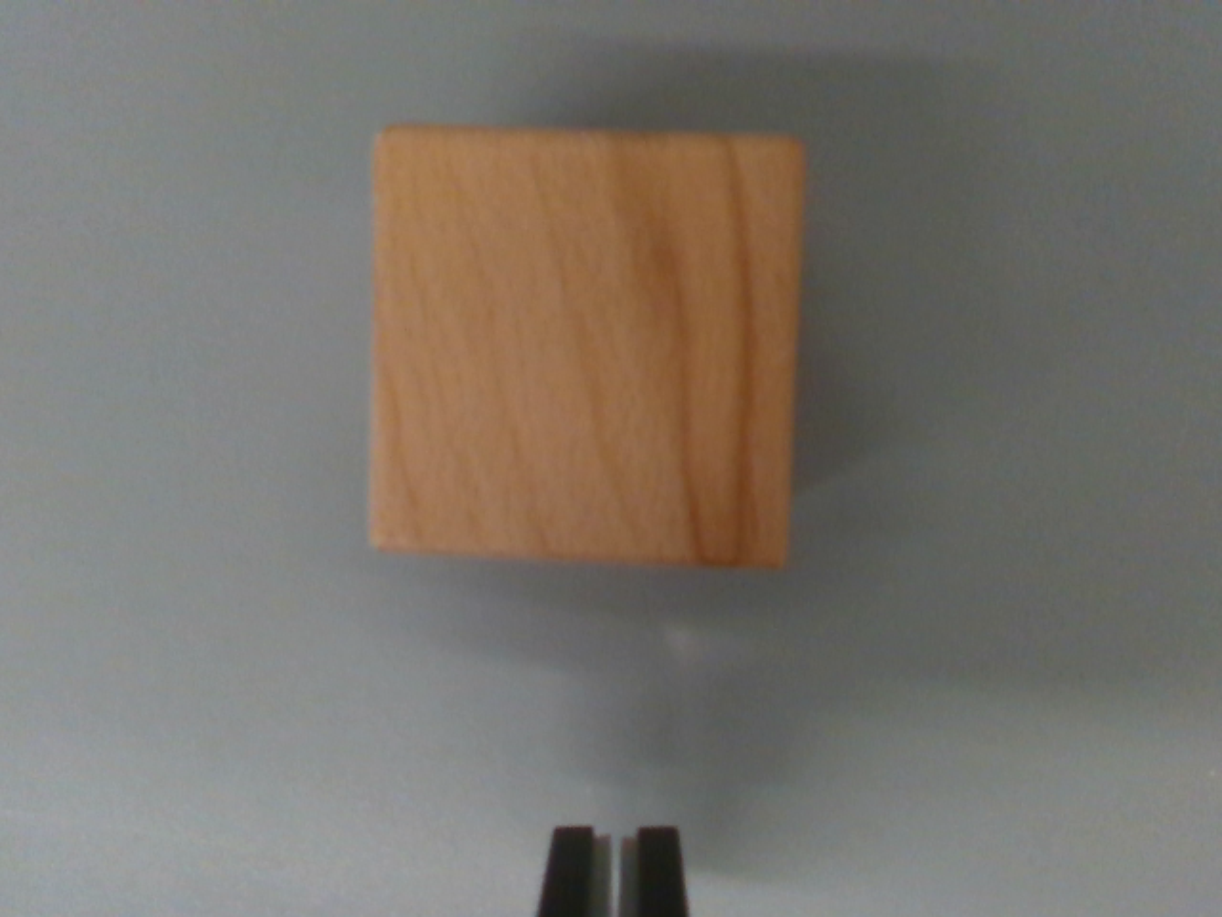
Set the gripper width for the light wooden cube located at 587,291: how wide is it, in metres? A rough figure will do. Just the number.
0.04
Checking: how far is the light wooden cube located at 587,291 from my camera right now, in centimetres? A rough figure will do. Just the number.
12
